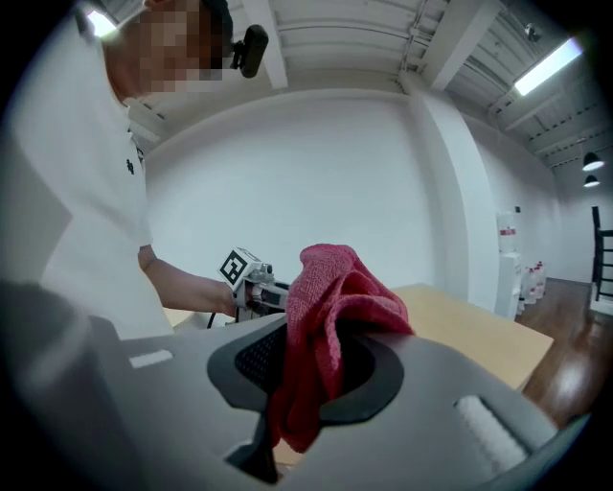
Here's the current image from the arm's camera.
Compared with the spot at pixel (420, 303), the spot at pixel (414, 197) is farther from the lens by 33.7 cm.
The distance from the camera to the spot at pixel (250, 213) is 114.5 cm.
Of the spot at pixel (192, 219) and the spot at pixel (406, 276), the one farther from the camera is the spot at pixel (192, 219).
Straight-line distance, the spot at pixel (215, 213) to the spot at pixel (250, 213): 37.0 cm.
The spot at pixel (392, 125) has a depth from the camera of 104.4 cm.
From the lens, the spot at pixel (215, 213) is about 117.6 cm away.
